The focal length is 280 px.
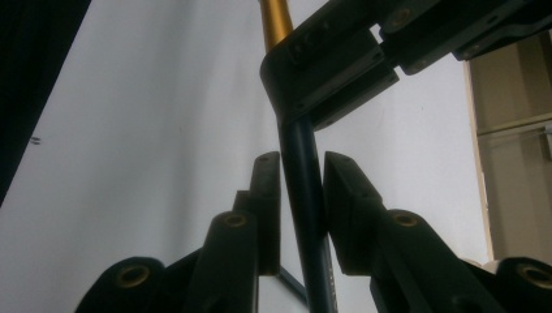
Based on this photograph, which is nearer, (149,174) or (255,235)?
(255,235)

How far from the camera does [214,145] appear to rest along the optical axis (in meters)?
0.159

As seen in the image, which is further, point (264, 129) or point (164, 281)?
point (264, 129)

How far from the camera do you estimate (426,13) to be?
93 mm

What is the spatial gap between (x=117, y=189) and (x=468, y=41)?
15.0 cm

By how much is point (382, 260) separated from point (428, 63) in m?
0.076

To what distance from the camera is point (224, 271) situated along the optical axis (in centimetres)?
5.4

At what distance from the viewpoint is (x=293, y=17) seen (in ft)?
0.723

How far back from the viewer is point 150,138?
13.8 centimetres

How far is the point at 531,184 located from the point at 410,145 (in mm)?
1423

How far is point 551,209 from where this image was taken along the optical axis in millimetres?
1218

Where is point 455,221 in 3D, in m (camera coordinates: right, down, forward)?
(0.224, 0.079, 0.348)

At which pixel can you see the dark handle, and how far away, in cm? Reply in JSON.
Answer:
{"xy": [302, 189], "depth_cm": 8.8}

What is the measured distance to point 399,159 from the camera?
0.943ft

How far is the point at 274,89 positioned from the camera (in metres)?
0.081

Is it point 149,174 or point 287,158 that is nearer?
point 287,158

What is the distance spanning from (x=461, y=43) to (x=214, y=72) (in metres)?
0.123

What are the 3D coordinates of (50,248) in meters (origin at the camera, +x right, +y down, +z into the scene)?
(-0.087, 0.035, 0.108)
